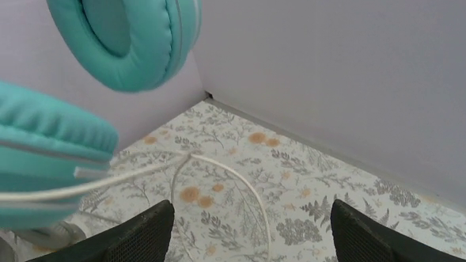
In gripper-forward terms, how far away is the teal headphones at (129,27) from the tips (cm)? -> roughly 7.2 cm
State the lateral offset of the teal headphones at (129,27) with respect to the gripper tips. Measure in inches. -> 2.4 in to the left
